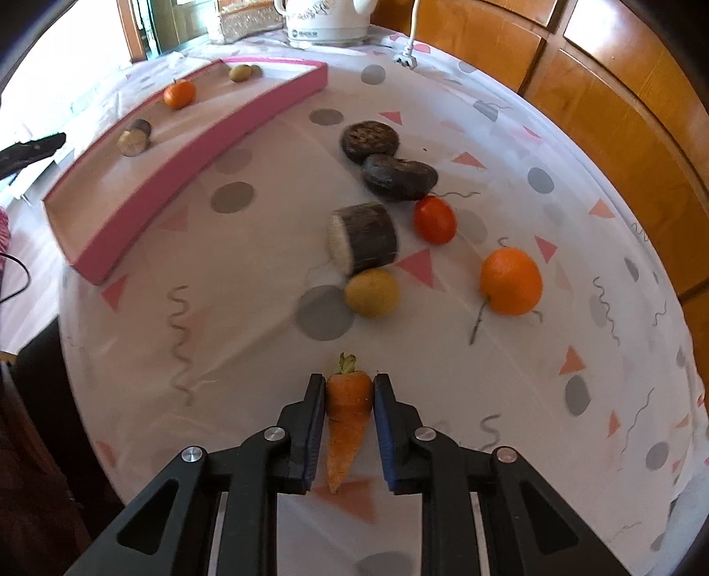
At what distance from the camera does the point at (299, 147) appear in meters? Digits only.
0.186

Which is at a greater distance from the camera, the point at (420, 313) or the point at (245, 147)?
point at (245, 147)

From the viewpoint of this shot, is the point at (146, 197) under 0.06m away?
No.

